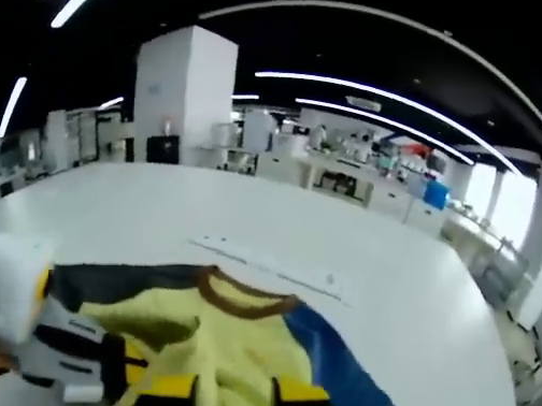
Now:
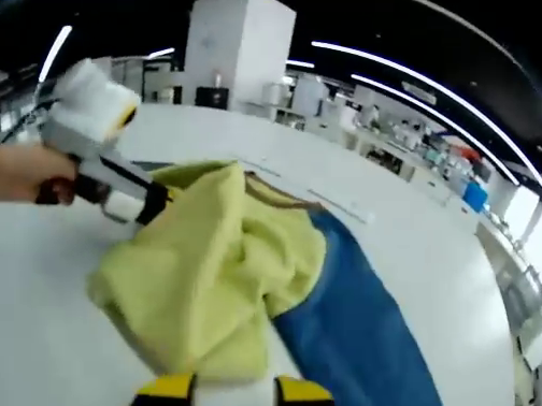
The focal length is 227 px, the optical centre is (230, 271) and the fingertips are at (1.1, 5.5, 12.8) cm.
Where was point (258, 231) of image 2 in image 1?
[236, 386]
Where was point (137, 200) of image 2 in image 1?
[94, 387]
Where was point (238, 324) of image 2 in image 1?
out of view
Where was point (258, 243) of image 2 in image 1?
[239, 403]
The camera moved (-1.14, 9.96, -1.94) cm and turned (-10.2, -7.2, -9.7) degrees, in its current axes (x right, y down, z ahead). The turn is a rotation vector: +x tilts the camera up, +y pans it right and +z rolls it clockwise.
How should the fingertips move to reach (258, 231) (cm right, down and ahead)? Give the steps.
Match in image 1: (236, 386)
Lens distortion: too large to triangulate
Depth by eye ≈ 19.4 cm
Right of the camera = (x − centre x) × depth / focal length = (258 − 230) × 19.4 / 227 = 2.4 cm
Down from the camera = (y − centre y) × depth / focal length = (231 − 271) × 19.4 / 227 = -3.4 cm
From the fingertips = (right, down, depth) − fingertips = (2.4, -3.4, 19.4) − (1.1, 5.5, 12.8) = (1.3, -8.9, 6.6) cm
Between the fingers? no
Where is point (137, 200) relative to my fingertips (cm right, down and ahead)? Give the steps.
Match in image 1: (94, 387)
Lens distortion: too large to triangulate
Depth by eye ≈ 16.5 cm
Right of the camera ≈ -7.5 cm
Down from the camera ≈ -5.7 cm
From the fingertips = (right, down, depth) − fingertips = (-7.5, -5.7, 16.5) − (1.1, 5.5, 12.8) = (-8.6, -11.2, 3.7) cm
Between the fingers? no
